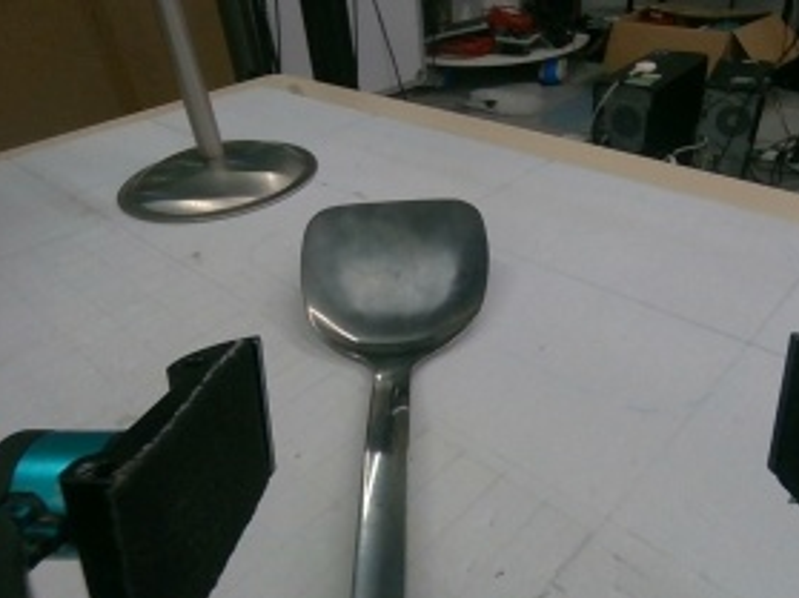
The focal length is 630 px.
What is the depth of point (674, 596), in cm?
18.9
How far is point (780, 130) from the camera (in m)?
1.992
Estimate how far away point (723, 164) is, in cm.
161.7
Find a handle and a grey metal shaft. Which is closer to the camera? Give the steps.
Handle: pixel (376, 596), depth ≈ 19.0 cm
Grey metal shaft: pixel (196, 98), depth ≈ 44.1 cm
Depths: 19.0 < 44.1
Closer to the camera: handle
